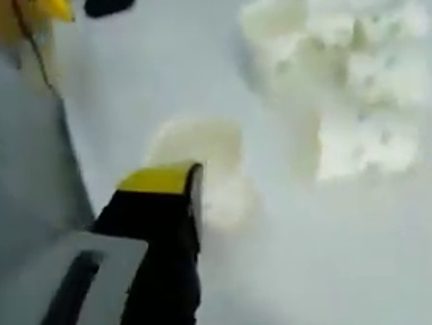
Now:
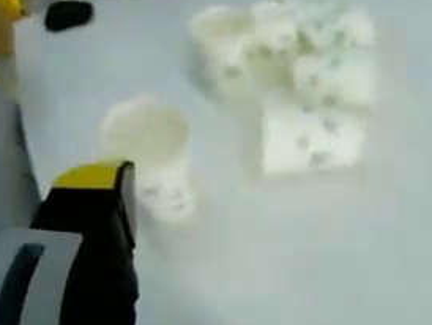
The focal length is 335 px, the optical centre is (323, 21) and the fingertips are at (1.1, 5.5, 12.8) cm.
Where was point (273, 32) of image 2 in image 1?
[328, 26]
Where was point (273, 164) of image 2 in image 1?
[327, 175]
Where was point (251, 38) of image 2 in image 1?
[306, 34]
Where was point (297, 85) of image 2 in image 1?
[350, 83]
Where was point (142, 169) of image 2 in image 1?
[209, 172]
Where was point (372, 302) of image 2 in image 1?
[414, 310]
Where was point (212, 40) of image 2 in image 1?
[265, 37]
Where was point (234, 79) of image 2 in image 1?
[285, 74]
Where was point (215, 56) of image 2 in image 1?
[267, 51]
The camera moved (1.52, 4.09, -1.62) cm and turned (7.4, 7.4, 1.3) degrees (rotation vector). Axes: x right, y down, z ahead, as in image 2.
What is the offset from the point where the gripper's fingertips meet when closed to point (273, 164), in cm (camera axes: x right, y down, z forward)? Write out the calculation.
Match in image 1: (327, 175)
Lens distortion: significant, but it mostly cancels in the depth
With the camera's turn undone = (327, 175) rotated by (-7.4, -7.4, -1.3) degrees = (287, 233)
Shift in y = 233 − 164 = 69 px
Pixels from centre = 233 − 21 = 212 px
Depth = (focal length × move down − pixels from centre × move ahead) / shift = (335 × 4.09 − 212 × (-1.62)) / 69 = (1370.15 − (-343.44)) / 69 = 1713.59 / 69 = 24.8 cm
Right of the camera ≈ -4.0 cm
Down from the camera ≈ 11.5 cm
Offset = (right, down, depth) − fingertips = (-4.0, 11.5, 24.8) − (1.1, 5.5, 12.8) = (-5.1, 6.0, 12.0) cm
Would the fingertips close on that exact spot? no
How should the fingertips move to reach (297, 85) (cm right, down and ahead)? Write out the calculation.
Match in image 1: (350, 83)
Lens distortion: small
With the camera's turn undone = (350, 83) rotated by (-7.4, -7.4, -1.3) degrees = (309, 129)
Shift in y = 129 − 85 = 44 px
Pixels from centre = 129 − 21 = 108 px
Depth = (focal length × move down − pixels from centre × move ahead) / shift = (335 × 4.09 − 108 × (-1.62)) / 44 = (1370.15 − (-174.96)) / 44 = 1545.11 / 44 = 35.1 cm
Right of the camera ≈ -2.8 cm
Down from the camera ≈ 6.9 cm
Offset = (right, down, depth) − fingertips = (-2.8, 6.9, 35.1) − (1.1, 5.5, 12.8) = (-3.9, 1.4, 22.3) cm
Would the fingertips close on that exact spot? no
